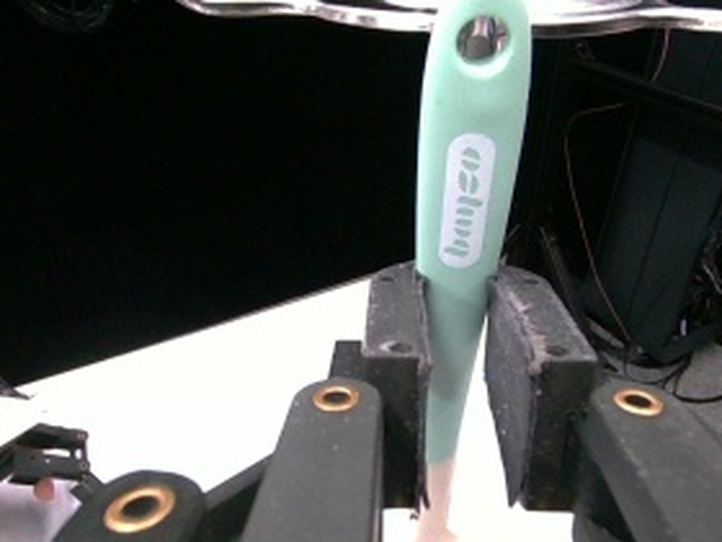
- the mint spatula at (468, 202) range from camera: 8.9 centimetres.
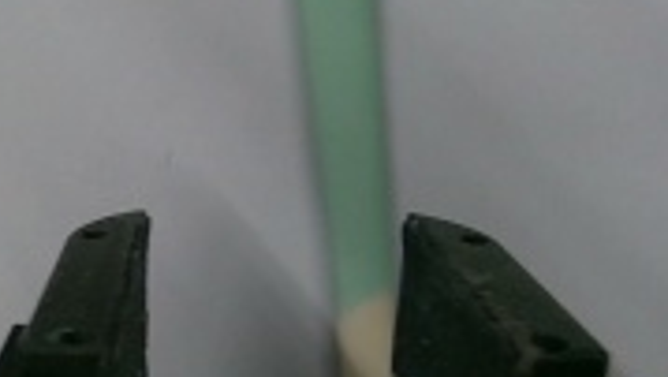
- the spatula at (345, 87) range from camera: 15.2 centimetres.
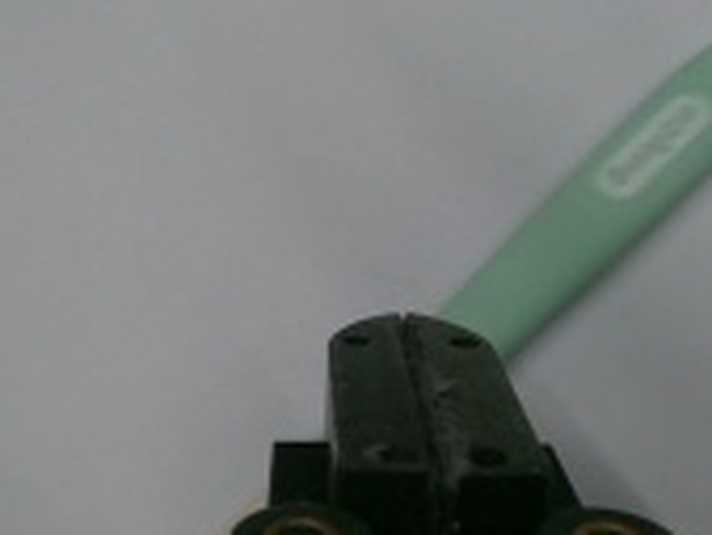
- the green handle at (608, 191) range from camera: 15.2 centimetres.
